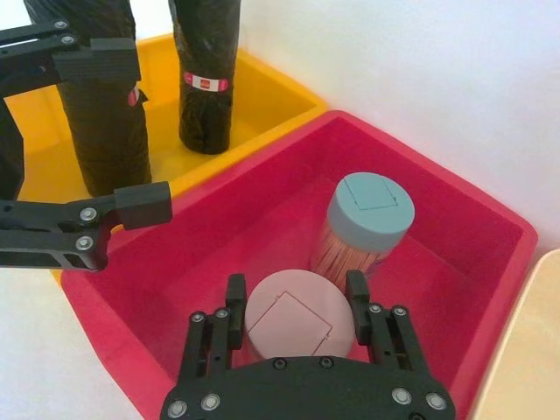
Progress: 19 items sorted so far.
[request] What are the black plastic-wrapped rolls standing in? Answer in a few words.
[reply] A yellow bin
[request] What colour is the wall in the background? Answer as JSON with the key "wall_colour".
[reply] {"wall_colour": "white"}
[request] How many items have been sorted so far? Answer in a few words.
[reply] 19 items
[request] Quick one: depth of the spot at pixel (x=309, y=330) (mm)?
[reply] 124 mm
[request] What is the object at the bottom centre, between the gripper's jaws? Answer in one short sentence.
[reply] It is a round container with a pink lid.
